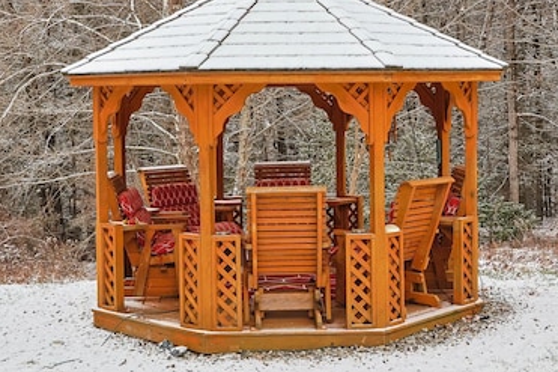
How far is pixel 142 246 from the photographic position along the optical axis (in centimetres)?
864

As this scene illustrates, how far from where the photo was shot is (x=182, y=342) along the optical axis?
7.62m

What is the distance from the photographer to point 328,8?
814 centimetres

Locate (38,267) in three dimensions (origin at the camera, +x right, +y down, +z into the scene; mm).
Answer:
(-4217, 1419, 15913)

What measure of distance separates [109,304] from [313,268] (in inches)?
85.2

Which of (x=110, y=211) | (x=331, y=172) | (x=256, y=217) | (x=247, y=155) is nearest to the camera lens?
(x=256, y=217)

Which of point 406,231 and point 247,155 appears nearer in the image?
point 406,231

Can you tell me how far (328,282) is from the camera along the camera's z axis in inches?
307

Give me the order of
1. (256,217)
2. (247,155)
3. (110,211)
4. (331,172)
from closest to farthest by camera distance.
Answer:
1. (256,217)
2. (110,211)
3. (247,155)
4. (331,172)

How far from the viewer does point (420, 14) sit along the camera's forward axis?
61.2 ft

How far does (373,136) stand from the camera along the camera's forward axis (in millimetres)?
7427

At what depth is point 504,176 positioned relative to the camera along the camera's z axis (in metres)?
23.4

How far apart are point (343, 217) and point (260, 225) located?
8.75 ft

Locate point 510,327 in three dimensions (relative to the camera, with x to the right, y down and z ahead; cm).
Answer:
(206, 125, 809)

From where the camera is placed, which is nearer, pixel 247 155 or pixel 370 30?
pixel 370 30

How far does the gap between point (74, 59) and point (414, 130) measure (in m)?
7.46

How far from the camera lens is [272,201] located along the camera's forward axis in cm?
729

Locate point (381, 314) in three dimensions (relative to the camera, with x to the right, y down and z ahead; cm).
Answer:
(85, 106, 758)

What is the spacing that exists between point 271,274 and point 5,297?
12.8 ft

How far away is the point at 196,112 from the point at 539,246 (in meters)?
9.75

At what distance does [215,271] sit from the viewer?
7.53 meters

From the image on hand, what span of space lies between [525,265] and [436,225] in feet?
15.5
